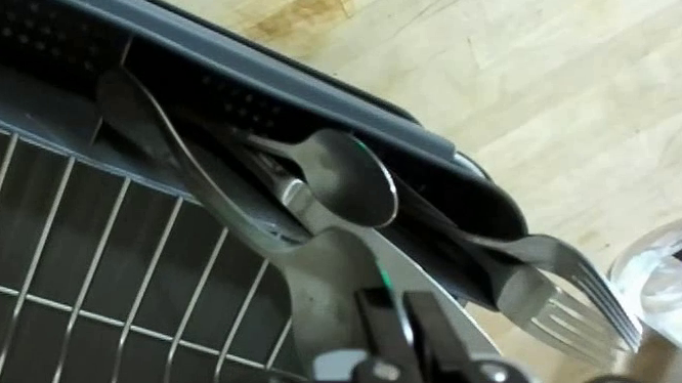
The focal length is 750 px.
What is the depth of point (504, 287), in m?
0.347
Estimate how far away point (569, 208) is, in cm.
51.4
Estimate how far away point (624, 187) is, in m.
0.514
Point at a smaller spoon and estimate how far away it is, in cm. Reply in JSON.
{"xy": [349, 177], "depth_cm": 28.8}
